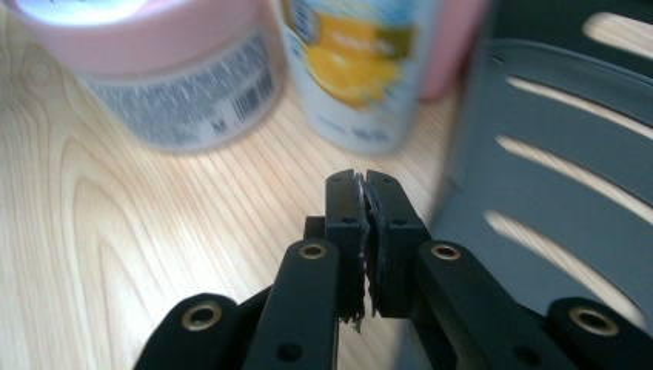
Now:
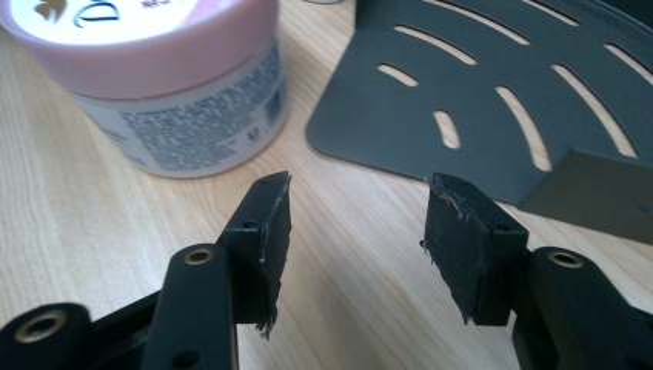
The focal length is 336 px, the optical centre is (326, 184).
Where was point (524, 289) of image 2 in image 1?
on the gripper
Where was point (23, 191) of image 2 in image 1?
out of view
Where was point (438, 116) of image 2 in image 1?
out of view
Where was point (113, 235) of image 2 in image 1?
out of view
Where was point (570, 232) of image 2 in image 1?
out of view
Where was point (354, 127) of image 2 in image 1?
out of view
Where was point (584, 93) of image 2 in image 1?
out of view
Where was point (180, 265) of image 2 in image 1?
on the gripper
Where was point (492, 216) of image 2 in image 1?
on the gripper
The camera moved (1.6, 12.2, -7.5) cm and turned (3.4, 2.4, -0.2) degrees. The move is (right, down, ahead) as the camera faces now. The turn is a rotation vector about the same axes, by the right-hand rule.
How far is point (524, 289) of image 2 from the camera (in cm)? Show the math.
Same point in image 1: it moves with the camera, so can't triangulate
Depth by eye ≈ 6.9 cm
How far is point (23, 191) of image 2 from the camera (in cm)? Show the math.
Same point in image 1: out of view, so can't triangulate
Depth by eye ≈ 15.4 cm
